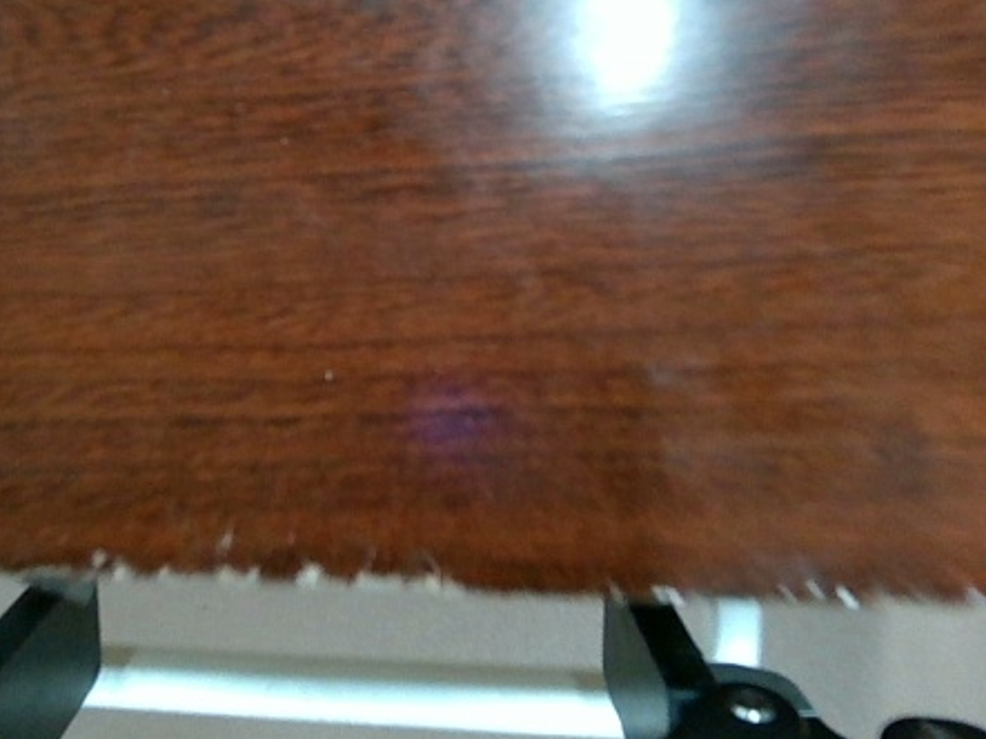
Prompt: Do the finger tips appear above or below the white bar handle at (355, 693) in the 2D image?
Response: In the 2D image, the finger tips are above the white bar handle at (355, 693).

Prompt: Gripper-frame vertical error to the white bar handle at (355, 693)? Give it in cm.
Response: Shift 2.5 cm down.

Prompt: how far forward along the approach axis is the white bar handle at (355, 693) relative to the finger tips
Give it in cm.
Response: Still 1.2 cm.

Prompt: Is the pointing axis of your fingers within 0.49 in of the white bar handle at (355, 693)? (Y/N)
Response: N

